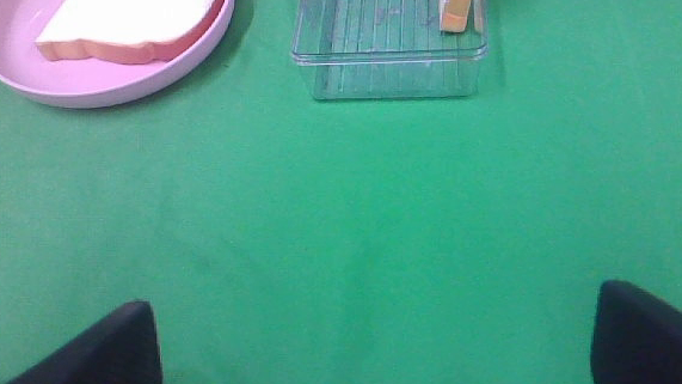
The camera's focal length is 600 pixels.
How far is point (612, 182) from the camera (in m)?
0.371
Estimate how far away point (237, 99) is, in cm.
44.0
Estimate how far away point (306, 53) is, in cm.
41.9
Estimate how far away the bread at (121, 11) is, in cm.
47.6
